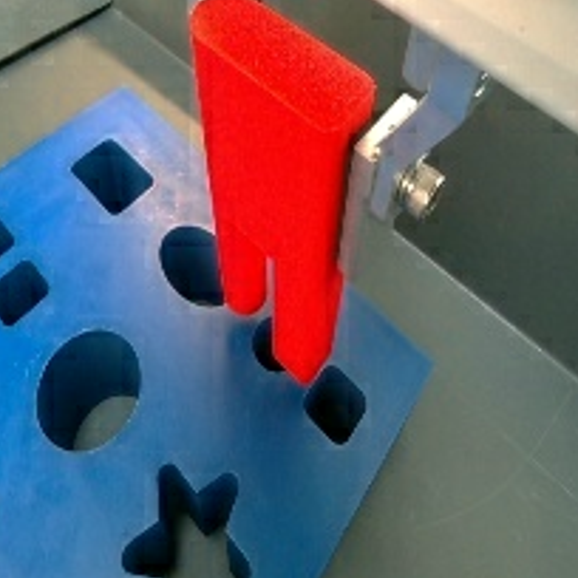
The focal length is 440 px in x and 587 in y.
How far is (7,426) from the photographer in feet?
0.57

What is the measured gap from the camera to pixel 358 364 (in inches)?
7.96

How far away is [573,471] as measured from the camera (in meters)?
0.24

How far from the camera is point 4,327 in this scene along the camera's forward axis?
194mm

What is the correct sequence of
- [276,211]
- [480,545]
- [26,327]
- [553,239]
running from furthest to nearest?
[553,239]
[480,545]
[26,327]
[276,211]

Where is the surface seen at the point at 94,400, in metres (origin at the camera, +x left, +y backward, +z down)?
(0.102, -0.228, 0.044)

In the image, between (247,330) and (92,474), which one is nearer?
(92,474)

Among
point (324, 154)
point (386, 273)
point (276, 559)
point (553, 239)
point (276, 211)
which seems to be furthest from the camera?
point (386, 273)

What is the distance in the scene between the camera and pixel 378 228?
0.11 meters

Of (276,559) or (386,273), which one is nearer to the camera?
(276,559)

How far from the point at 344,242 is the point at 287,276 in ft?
0.09

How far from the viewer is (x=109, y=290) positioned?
0.21 metres

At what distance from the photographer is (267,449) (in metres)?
0.18

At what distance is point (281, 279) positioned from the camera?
146 mm

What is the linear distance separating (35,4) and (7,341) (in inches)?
11.35

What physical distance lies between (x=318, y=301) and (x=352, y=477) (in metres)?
0.07

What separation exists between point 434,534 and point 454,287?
0.12 metres

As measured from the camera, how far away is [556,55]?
65mm

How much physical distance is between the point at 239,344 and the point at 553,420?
0.18 m

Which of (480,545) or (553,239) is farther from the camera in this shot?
(553,239)

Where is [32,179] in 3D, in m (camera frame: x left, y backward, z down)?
(0.142, -0.236, -0.045)

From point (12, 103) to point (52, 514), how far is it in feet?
0.92

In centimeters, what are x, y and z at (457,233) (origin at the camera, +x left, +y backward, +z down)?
(-10.7, -28.3, -2.7)
